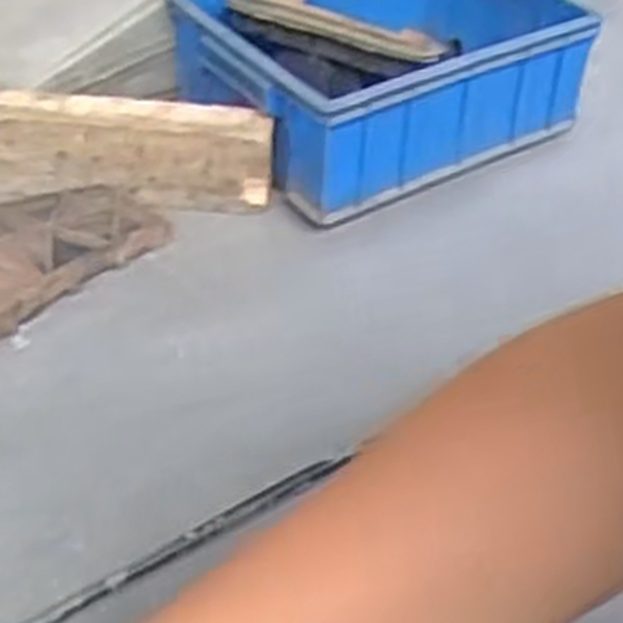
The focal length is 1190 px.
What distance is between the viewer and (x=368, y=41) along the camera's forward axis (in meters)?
1.164

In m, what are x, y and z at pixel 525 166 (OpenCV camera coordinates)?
(0.219, -0.148, 1.199)

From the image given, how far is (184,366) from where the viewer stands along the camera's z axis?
971 mm

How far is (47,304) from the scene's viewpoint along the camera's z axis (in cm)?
98.8

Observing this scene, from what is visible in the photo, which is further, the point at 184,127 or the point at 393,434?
the point at 184,127

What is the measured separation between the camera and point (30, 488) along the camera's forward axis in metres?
0.865

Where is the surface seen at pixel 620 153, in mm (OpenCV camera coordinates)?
(329, -168, 1239)

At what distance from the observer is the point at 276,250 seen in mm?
1089

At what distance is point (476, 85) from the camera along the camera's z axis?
1.085 metres

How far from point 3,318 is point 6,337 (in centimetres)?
1.6

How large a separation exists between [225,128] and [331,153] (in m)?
0.100

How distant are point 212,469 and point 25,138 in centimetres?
39.7

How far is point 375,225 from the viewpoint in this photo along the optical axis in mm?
1117

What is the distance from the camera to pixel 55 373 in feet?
3.093

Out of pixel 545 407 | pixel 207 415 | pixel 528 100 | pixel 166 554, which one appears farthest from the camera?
pixel 528 100

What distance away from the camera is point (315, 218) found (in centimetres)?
110.9

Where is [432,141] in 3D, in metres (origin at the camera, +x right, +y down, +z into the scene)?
(0.115, -0.161, 1.111)

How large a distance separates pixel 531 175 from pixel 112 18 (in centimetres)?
45.2

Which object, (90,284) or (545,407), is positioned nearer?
(545,407)

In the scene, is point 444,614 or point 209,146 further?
point 209,146

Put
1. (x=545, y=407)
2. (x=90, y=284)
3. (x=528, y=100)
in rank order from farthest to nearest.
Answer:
1. (x=528, y=100)
2. (x=90, y=284)
3. (x=545, y=407)

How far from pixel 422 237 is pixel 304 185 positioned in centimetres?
12.3

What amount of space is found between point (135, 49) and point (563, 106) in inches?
17.46
